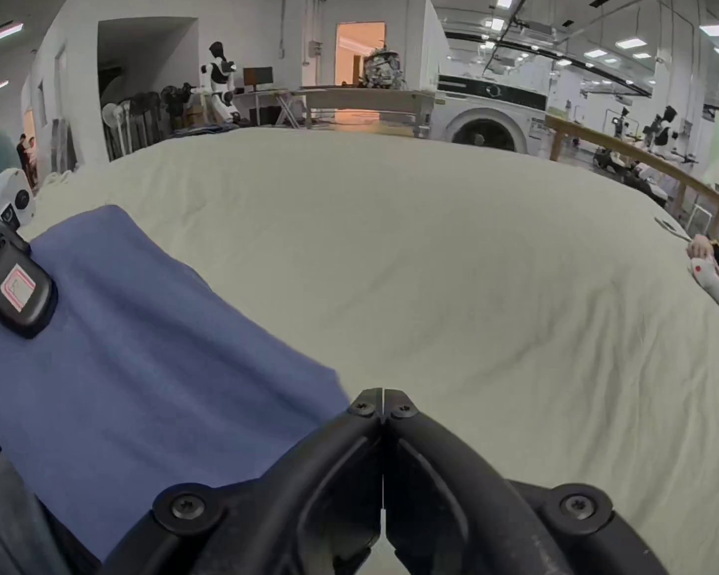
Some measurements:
front-most of pixel (335, 95), pixel (290, 317) ... Pixel (290, 317).
closer to viewer pixel (294, 326) vs pixel (250, 230) ... Pixel (294, 326).
camera-nearest of pixel (308, 80) and pixel (441, 93) ... Pixel (441, 93).
distance from camera to pixel (402, 162) ... 59.1 centimeters.
